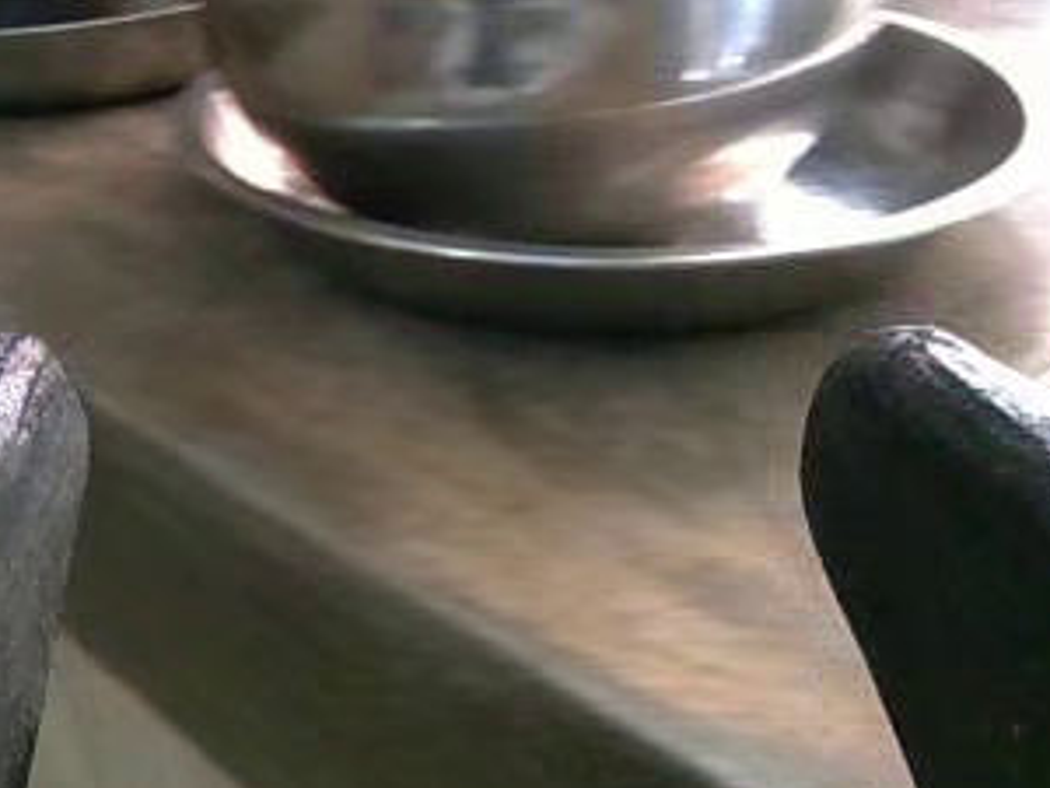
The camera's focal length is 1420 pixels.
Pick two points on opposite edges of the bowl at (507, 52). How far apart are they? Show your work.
True size ≈ 12.0 cm
Edges: (215, 52), (841, 52)
Size in the image = 841 - 215 = 626 px
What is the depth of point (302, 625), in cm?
22.5
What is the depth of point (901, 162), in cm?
31.8
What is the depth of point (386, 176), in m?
0.28
